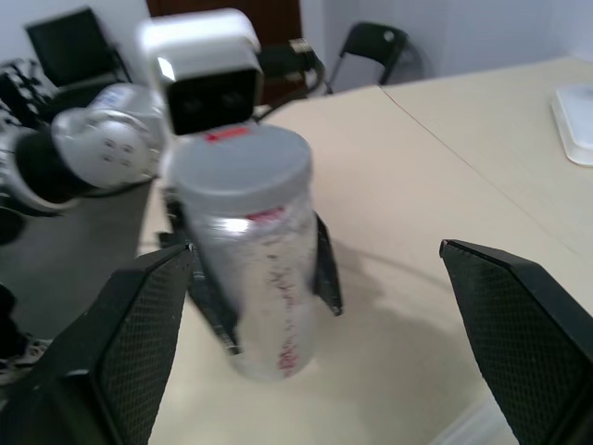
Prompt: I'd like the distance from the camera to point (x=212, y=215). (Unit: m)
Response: Close to 0.119m.

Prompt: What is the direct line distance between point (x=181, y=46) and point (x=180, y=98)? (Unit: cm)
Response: Looks like 2.1cm.

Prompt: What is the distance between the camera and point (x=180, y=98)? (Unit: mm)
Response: About 155mm from the camera.

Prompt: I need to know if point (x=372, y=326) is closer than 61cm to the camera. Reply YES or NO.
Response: YES.

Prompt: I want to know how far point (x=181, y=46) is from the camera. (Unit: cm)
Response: 14.3cm or so.

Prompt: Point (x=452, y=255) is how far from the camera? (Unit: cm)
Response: Roughly 9.7cm from the viewpoint.

